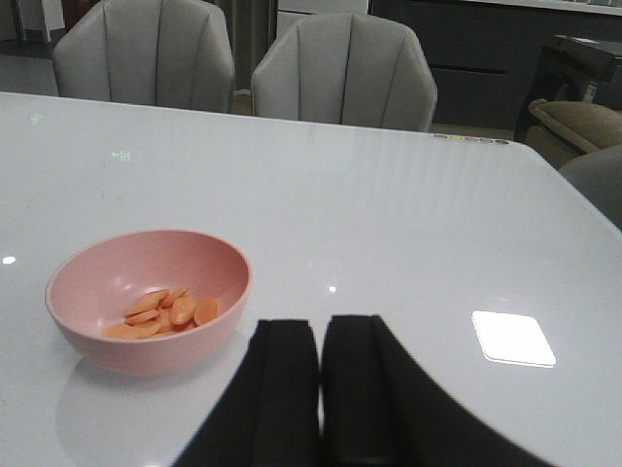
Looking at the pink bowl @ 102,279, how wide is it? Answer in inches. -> The pink bowl @ 102,279: about 5 inches.
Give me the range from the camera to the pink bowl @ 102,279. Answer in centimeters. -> Roughly 37 centimeters from the viewpoint.
